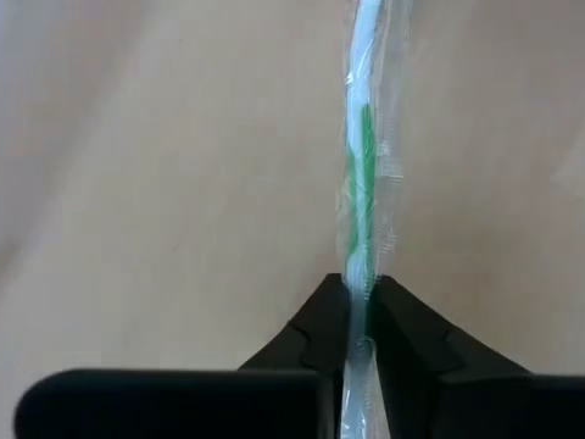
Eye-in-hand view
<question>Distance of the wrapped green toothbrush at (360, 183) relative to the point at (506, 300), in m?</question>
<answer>0.058 m.</answer>
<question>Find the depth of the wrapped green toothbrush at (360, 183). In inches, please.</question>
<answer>4.9 in.</answer>
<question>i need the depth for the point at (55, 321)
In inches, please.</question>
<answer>5.6 in.</answer>
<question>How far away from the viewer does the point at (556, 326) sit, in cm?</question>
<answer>11.4 cm.</answer>
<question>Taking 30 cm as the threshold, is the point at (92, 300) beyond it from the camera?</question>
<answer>No.</answer>
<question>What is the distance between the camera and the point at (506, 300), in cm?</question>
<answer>11.7 cm.</answer>
